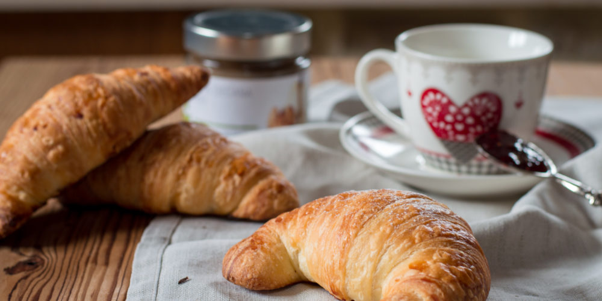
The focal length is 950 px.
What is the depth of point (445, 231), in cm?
40.4
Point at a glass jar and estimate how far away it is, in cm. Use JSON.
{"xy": [248, 68], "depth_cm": 56.8}
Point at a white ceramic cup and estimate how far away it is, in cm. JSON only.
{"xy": [462, 89], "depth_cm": 50.8}
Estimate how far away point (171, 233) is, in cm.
47.6
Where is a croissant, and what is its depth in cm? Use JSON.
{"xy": [189, 176], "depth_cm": 48.8}
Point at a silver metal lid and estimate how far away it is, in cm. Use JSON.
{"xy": [247, 35], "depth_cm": 56.3}
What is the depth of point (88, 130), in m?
0.47
